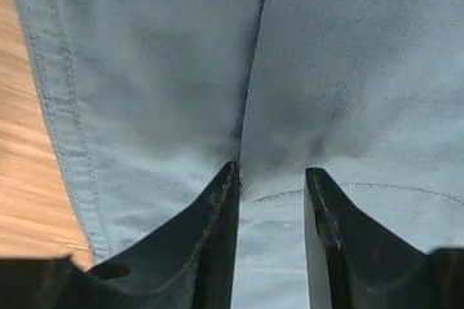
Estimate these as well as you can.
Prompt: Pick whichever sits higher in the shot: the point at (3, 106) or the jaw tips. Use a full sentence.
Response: In the shot, the point at (3, 106) appears higher than the jaw tips.

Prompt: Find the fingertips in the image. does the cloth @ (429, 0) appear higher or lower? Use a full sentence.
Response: In the image, the cloth @ (429, 0) appears higher than the fingertips.

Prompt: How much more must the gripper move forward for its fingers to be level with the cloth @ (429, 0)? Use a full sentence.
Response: To be level with the cloth @ (429, 0), the gripper must still advance 1.7 centimetres.

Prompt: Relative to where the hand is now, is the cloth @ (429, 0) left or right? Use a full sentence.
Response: To center on the cloth @ (429, 0), the arm must translate right.

